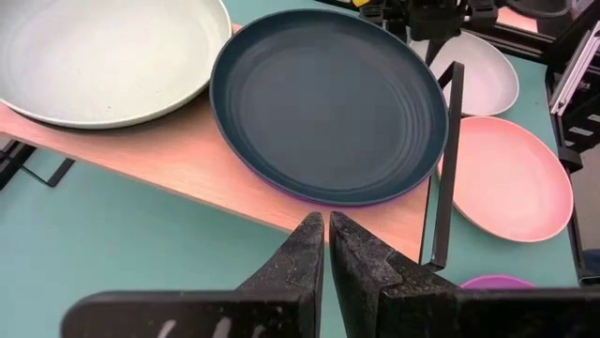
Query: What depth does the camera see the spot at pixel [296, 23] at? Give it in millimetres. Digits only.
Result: 292
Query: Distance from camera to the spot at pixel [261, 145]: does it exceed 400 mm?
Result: No
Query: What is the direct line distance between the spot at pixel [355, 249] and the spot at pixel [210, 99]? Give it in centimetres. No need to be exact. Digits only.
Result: 20
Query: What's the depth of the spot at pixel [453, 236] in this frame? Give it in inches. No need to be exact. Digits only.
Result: 16
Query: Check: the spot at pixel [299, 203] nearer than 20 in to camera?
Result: Yes
